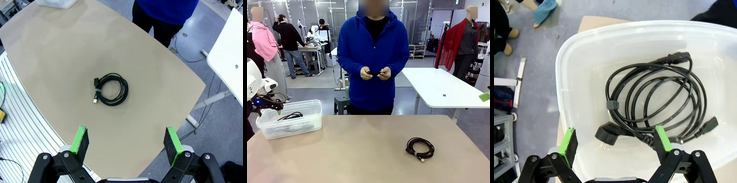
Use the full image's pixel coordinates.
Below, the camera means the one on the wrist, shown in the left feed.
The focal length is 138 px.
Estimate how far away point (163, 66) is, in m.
0.582
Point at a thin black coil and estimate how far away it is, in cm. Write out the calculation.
Location: (123, 91)
Endpoints: (95, 89), (128, 89)
Size in pixels = 128 - 95 = 33 px
Physical size ≈ 12.4 cm
Distance from the camera = focal length * physical size / size in pixels = 138 * 12.4 / 33 = 51.9 cm
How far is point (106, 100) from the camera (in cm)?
50.0
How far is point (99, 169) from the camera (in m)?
0.441
